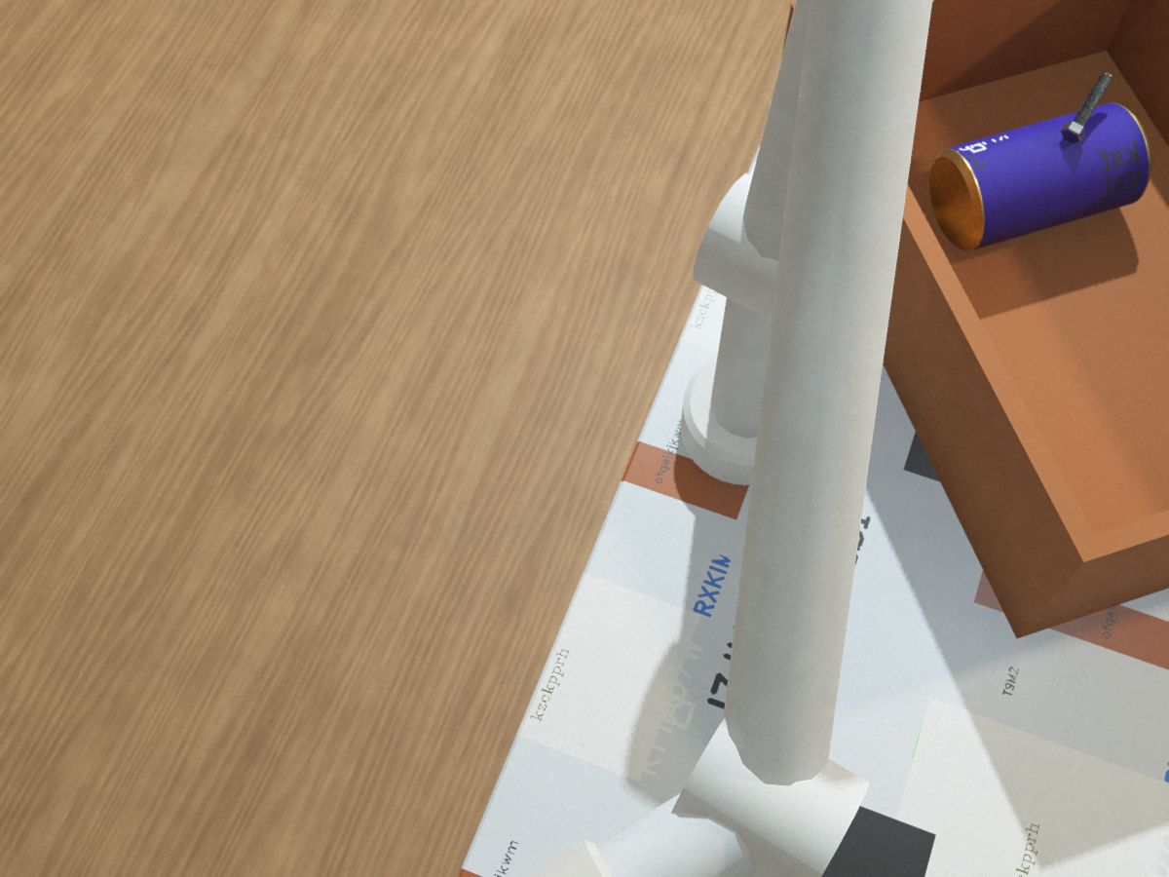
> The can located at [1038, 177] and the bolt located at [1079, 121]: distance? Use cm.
approx. 4.2 cm
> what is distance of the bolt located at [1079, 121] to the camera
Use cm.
approx. 83.5 cm
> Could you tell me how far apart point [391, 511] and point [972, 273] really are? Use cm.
approx. 90.4 cm
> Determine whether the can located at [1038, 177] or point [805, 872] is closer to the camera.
point [805, 872]
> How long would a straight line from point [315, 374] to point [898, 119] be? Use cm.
approx. 128.7 cm
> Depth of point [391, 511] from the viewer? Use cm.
approx. 162.1 cm
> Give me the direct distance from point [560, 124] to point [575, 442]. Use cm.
approx. 48.7 cm
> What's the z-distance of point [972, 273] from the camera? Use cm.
approx. 87.8 cm
